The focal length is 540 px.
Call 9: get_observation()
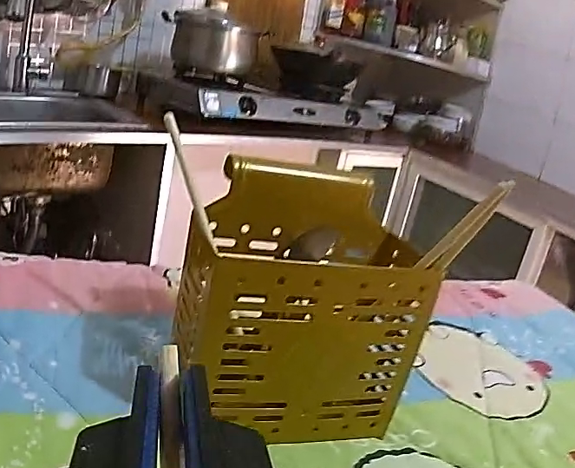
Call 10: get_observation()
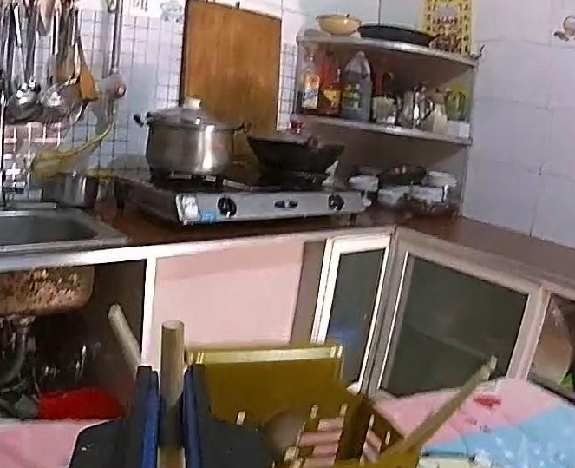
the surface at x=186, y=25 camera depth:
1691 mm
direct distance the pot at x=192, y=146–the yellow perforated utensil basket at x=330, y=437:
1122 mm
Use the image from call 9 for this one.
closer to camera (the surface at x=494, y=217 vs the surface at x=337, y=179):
The surface at x=337, y=179
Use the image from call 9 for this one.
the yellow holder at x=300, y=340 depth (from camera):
308 mm
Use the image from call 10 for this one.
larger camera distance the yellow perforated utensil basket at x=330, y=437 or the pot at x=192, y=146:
The pot
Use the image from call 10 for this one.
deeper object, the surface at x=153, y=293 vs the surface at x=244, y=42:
The surface at x=244, y=42
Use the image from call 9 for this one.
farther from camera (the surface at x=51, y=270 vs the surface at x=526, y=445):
The surface at x=51, y=270
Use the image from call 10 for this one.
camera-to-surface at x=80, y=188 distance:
1440 mm
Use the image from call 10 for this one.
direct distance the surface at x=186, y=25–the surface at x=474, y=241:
1181 mm
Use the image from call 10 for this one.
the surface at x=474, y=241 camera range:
1682 mm
